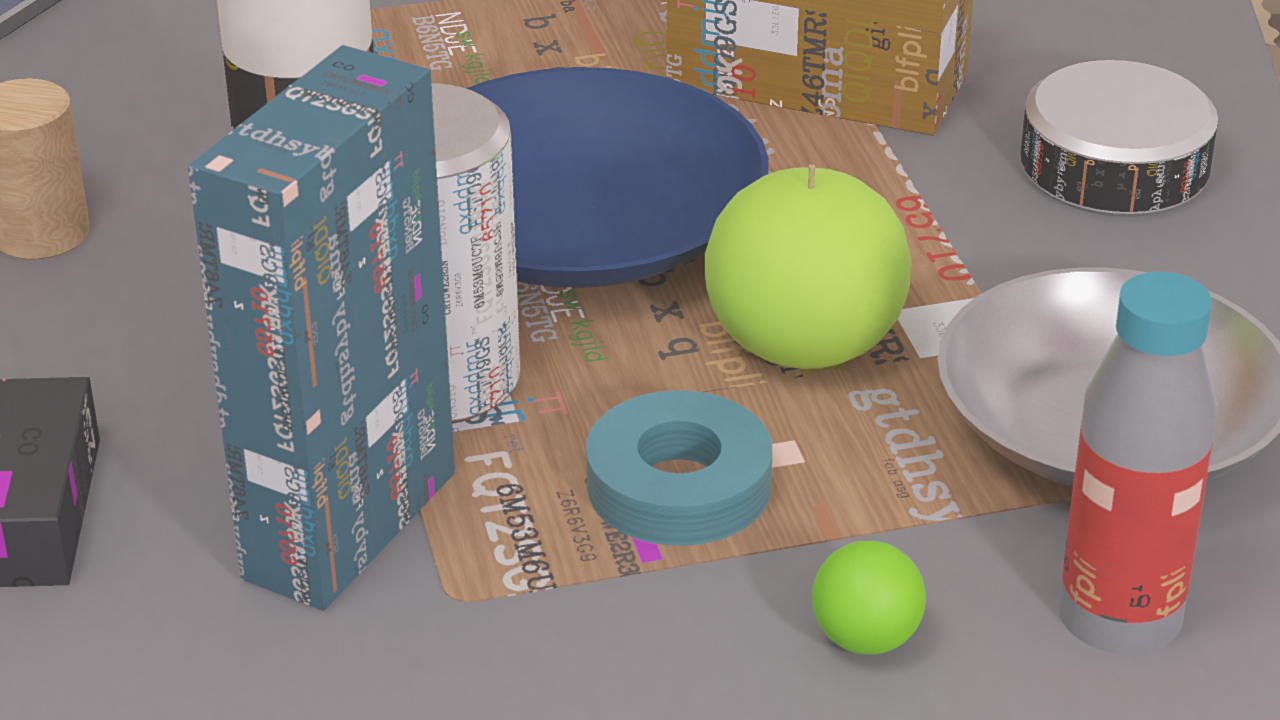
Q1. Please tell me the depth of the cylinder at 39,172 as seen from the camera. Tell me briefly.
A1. 1087 millimeters, roughly.

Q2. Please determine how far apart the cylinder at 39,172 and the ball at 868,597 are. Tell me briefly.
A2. It's about 421 millimeters.

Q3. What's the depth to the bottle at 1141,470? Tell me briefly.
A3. It's about 860 millimeters away.

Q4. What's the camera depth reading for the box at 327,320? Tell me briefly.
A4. 870 millimeters, roughly.

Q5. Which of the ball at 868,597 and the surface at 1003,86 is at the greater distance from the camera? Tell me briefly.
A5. Looks like the surface at 1003,86.

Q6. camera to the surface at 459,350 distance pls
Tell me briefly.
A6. It's about 992 millimeters away.

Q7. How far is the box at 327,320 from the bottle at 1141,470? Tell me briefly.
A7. It's about 279 millimeters.

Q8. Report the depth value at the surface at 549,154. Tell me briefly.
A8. Maybe 1164 millimeters.

